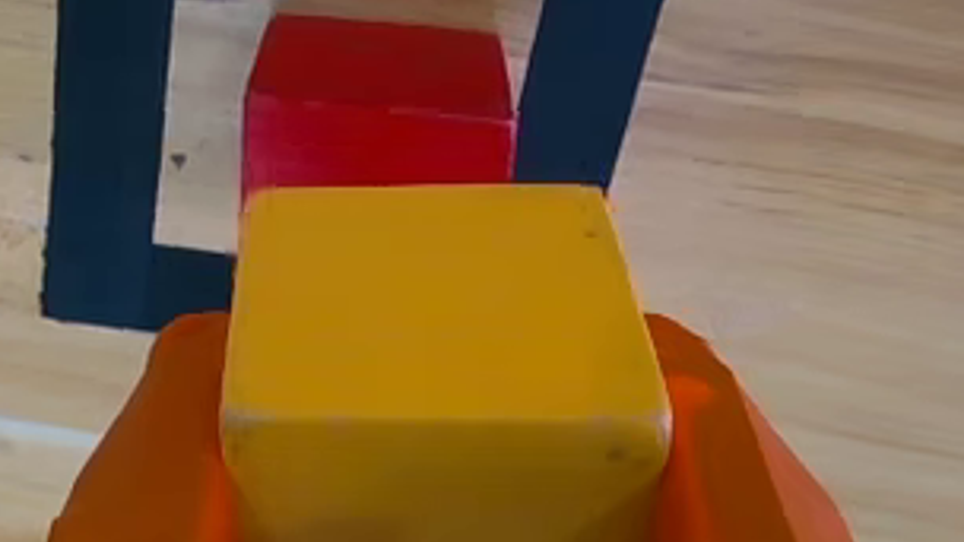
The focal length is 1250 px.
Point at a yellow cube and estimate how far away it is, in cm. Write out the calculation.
Pixel: (445, 397)
Opposite edges: (223, 426), (666, 415)
Size in pixels = sqrt((666 - 223)**2 + (426 - 415)**2) = 443 px
Physical size ~ 4.2 cm
Depth = focal length * physical size / size in pixels = 1250 * 4.2 / 443 = 11.9 cm
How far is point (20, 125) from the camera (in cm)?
22.5
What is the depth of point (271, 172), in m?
0.18
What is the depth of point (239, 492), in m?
0.12
